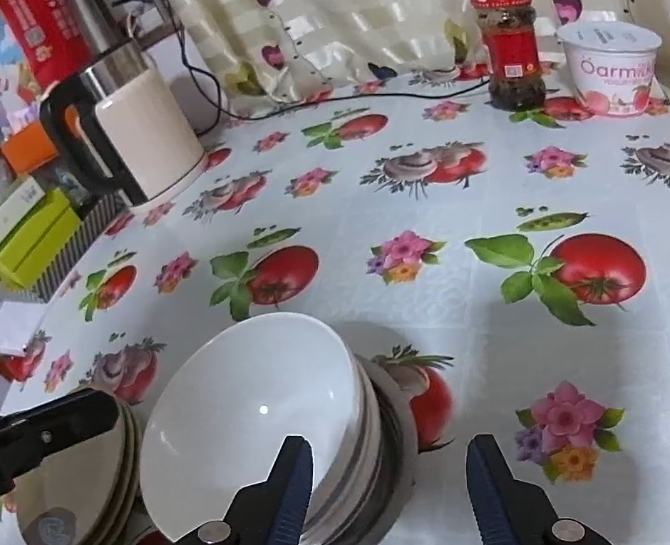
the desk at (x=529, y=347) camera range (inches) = 9.2
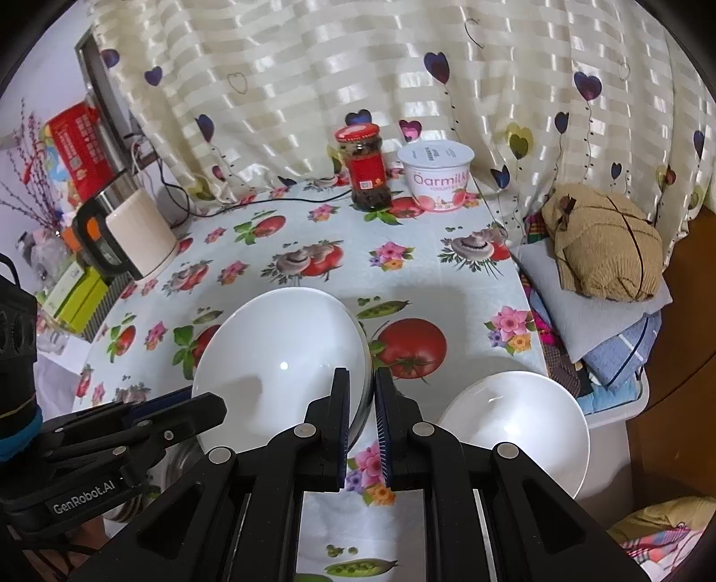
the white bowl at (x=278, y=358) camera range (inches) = 7.0
